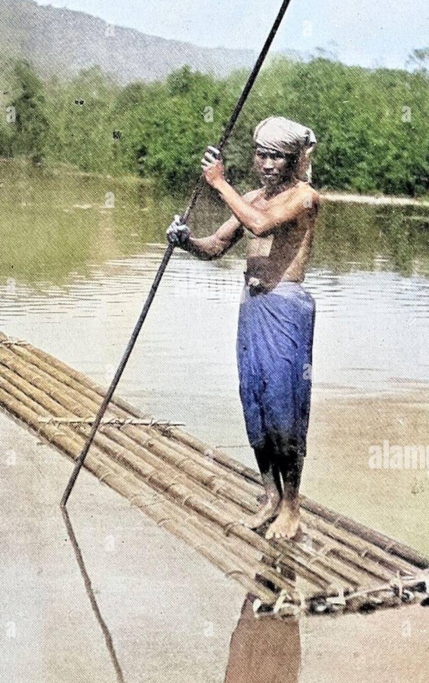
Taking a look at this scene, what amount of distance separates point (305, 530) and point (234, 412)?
2.17 feet

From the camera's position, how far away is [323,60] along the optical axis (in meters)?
6.09

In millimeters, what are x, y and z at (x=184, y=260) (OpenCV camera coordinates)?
(-122, -334, 6339)

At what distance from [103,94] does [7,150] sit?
511 mm

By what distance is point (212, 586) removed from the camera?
18.4ft

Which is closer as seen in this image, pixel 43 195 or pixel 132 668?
pixel 132 668

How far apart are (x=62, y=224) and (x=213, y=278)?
2.42 ft

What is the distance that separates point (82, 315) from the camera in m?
6.48

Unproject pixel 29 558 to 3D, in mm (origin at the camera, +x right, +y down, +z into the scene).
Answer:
(-695, 817, 5820)

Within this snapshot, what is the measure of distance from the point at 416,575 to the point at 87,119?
2.28 m

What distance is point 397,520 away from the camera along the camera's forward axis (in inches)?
232

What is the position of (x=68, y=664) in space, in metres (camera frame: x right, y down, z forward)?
(-0.51, 1.13, 5.42)

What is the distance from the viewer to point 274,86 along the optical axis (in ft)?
20.1

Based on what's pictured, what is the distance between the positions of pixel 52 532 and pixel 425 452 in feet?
4.89

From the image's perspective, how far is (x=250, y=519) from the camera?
5.84m

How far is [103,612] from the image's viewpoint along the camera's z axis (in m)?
5.56

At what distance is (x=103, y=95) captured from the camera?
249 inches

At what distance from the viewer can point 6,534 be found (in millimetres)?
5908

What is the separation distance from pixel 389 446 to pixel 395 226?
95 centimetres
